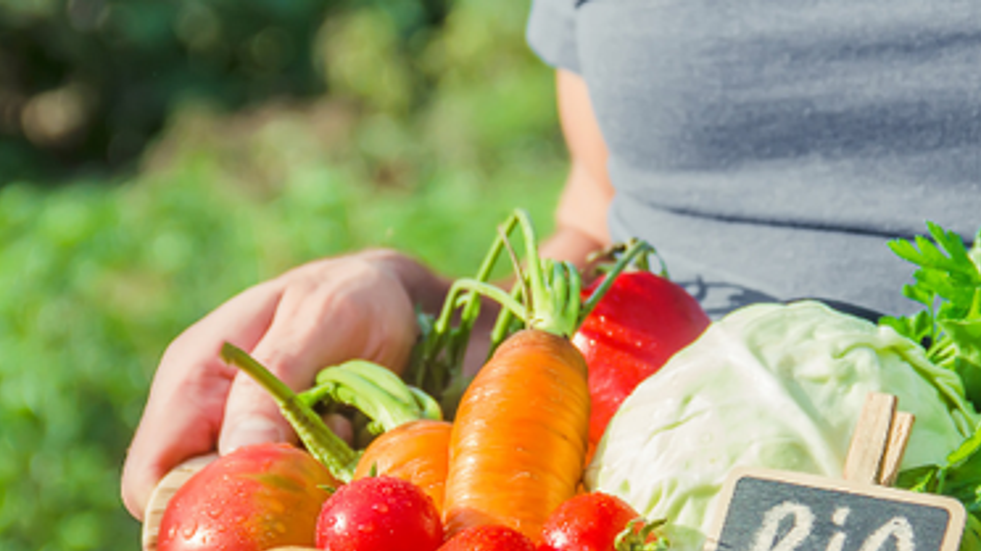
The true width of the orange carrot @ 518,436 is 50 mm.
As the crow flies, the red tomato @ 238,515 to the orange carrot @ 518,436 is 107 mm.
